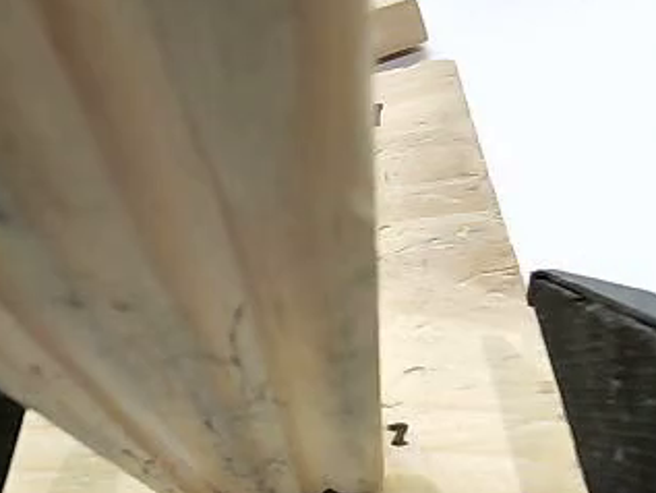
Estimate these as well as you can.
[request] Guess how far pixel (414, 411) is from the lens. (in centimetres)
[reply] about 11.4 centimetres
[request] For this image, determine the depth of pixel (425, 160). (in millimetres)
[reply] about 160 millimetres
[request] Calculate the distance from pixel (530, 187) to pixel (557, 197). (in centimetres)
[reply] about 0.8 centimetres
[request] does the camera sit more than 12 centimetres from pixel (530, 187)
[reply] yes
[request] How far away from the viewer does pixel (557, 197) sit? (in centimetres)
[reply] about 17.8 centimetres
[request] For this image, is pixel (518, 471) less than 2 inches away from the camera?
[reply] no
